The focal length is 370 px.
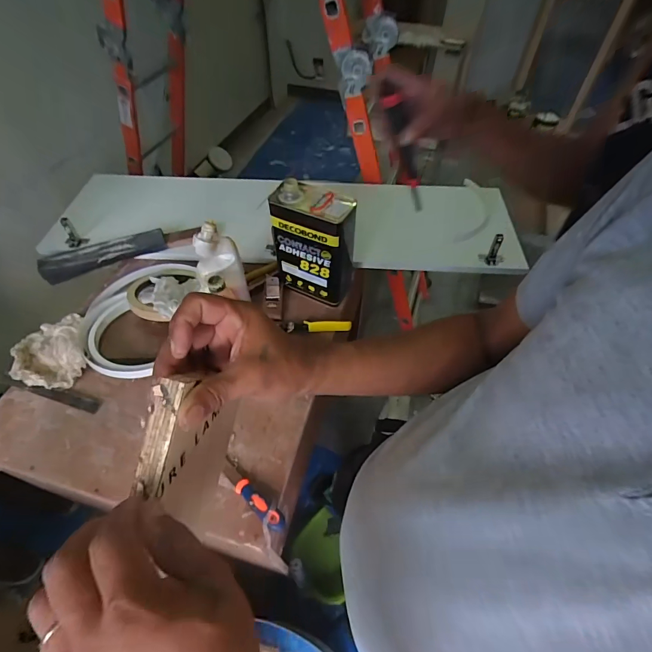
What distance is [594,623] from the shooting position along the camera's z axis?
0.549ft

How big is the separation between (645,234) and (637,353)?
0.08 meters

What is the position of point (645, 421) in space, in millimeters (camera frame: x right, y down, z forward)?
(147, 44, 172)

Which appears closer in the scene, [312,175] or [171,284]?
[171,284]

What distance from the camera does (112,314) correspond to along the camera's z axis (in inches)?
33.32

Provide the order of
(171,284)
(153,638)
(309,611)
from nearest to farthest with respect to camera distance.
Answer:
(153,638) < (171,284) < (309,611)

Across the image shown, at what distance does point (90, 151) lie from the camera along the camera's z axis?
1508 mm

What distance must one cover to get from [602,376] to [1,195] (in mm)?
1941

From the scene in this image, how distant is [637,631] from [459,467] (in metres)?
0.12

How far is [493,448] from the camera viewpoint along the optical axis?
253 millimetres

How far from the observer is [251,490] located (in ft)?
2.08

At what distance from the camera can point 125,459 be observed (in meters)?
0.69

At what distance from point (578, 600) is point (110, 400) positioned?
0.79 metres

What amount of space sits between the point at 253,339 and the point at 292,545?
44.64 inches

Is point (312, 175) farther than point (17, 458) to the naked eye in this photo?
Yes

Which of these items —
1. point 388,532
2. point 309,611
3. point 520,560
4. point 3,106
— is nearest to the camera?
point 520,560

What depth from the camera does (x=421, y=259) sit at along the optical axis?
0.95 metres

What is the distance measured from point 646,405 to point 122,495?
0.76 metres

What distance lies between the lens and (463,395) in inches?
13.05

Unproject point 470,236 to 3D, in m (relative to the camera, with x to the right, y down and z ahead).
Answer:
(0.371, -0.230, 0.967)

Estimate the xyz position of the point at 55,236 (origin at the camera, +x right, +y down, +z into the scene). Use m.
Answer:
(-0.710, -0.234, 0.975)

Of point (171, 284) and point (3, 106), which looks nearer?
point (171, 284)

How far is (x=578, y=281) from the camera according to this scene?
247mm
